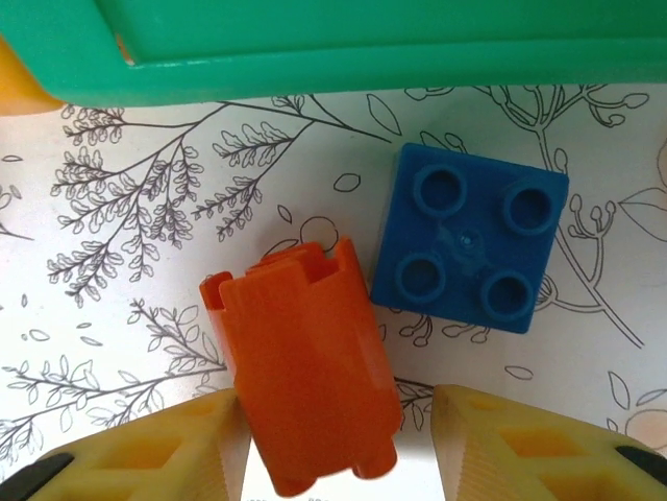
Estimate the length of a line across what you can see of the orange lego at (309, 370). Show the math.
Actual span ≈ 3.0 cm
Endpoints: (238, 394), (382, 346)
Span in pixels = √((382 − 238)² + (394 − 346)²) = 152 px
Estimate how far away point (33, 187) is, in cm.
9.9
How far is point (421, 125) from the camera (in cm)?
9.2
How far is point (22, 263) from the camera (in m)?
0.102
